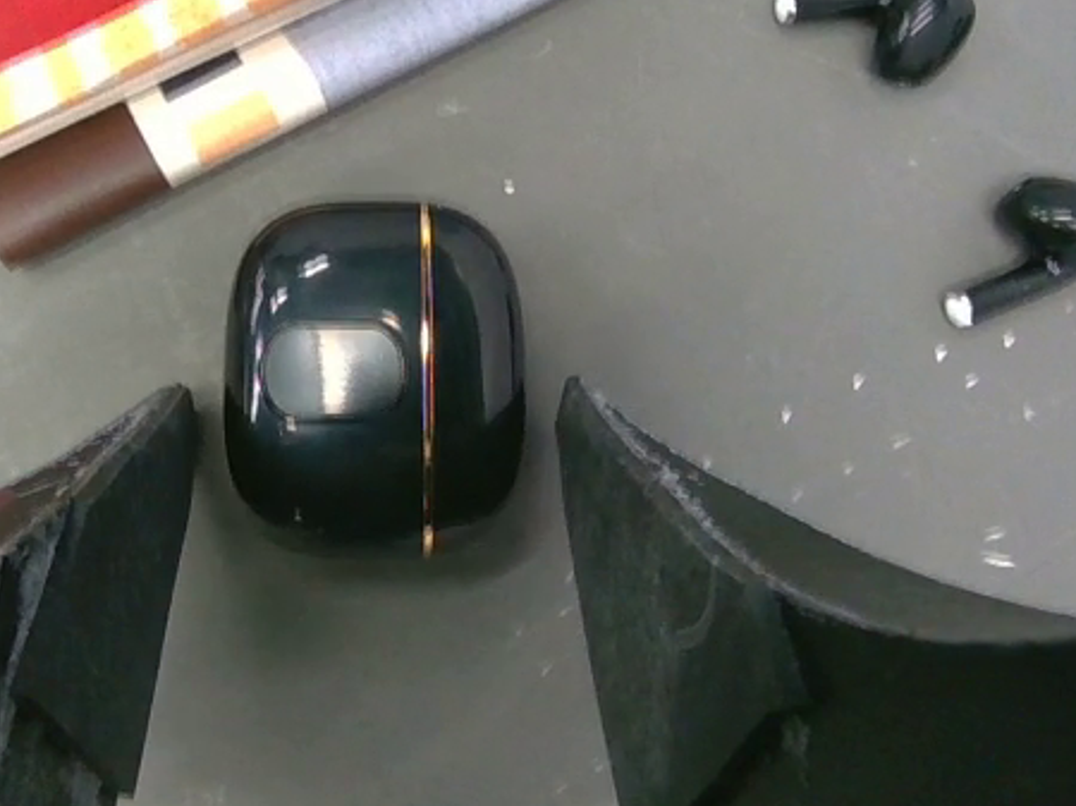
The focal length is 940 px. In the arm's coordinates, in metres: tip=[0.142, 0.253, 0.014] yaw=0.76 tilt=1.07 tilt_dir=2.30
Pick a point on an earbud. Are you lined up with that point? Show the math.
Earbud: pixel (1067, 228)
Going straight down, the gripper lands at: (378, 412)
Offset right in the picture: about 0.115 m
Offset up in the picture: about 0.030 m
Picture right, in the arm's axes = (cos(yaw), sin(yaw)) = (cos(0.76), sin(0.76)) = (0.725, 0.689)
Picture up, in the arm's axes = (-sin(yaw), cos(yaw)) = (-0.689, 0.725)
Move = offset right * picture right + offset up * picture up = 0.115 * (0.725, 0.689) + 0.030 * (-0.689, 0.725) = (0.063, 0.101) m
Target = tip + move = (0.142, 0.253) + (0.063, 0.101) = (0.205, 0.354) m
Distance to move = sqrt(0.063^2 + 0.101^2) = 0.119 m
Lined up (within 0.02 m)? 0.119 >= 0.02, so no
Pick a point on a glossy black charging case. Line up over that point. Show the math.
Glossy black charging case: pixel (371, 326)
Going straight down, the gripper lands at: (378, 412)
Offset right in the picture: about -0.001 m
Offset up in the picture: about 0.011 m
Picture right, in the arm's axes = (cos(yaw), sin(yaw)) = (cos(0.76), sin(0.76)) = (0.725, 0.689)
Picture up, in the arm's axes = (-sin(yaw), cos(yaw)) = (-0.689, 0.725)
Move = offset right * picture right + offset up * picture up = -0.001 * (0.725, 0.689) + 0.011 * (-0.689, 0.725) = (-0.008, 0.007) m
Target = tip + move = (0.142, 0.253) + (-0.008, 0.007) = (0.134, 0.260) m
Distance to move = sqrt((-0.008)^2 + 0.007^2) = 0.011 m
Lined up before the move (within 0.02 m)? 0.011 < 0.02, so yes
